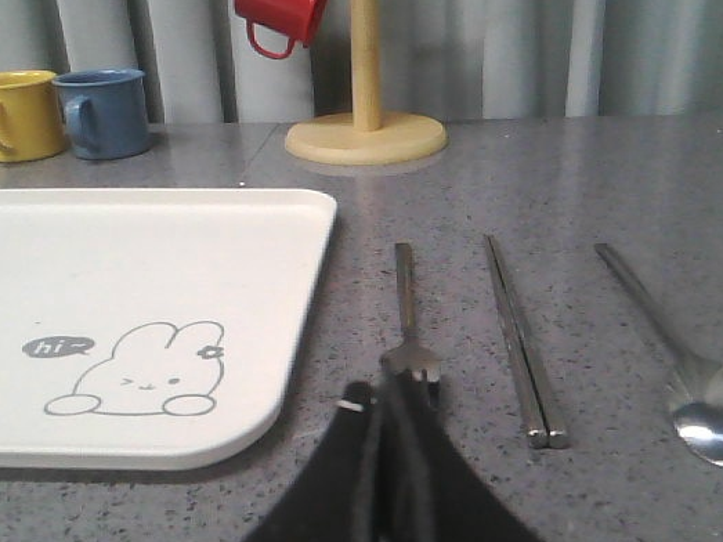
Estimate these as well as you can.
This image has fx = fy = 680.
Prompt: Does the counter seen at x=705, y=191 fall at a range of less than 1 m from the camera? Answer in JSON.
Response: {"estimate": true}

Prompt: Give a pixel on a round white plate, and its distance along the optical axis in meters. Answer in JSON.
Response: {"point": null, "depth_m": null}

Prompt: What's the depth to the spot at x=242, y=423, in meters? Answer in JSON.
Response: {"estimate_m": 0.26}

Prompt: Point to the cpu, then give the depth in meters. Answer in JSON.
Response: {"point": null, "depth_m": null}

